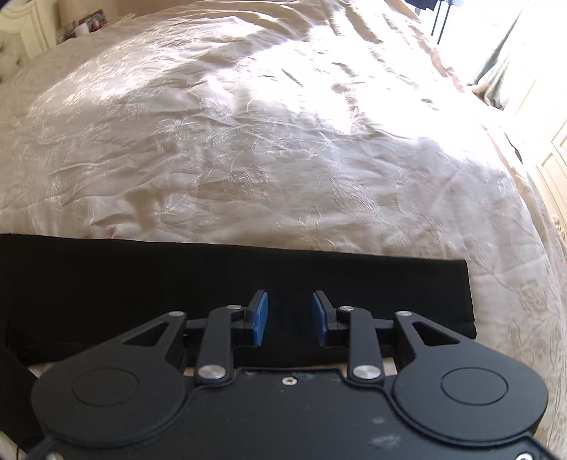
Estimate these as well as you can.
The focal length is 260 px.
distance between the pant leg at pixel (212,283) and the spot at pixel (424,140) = 15.2 inches
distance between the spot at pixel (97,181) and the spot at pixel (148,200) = 4.4 inches
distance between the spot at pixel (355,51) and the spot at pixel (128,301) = 28.2 inches
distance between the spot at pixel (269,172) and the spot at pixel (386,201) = 5.8 inches
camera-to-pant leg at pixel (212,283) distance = 9.9 inches
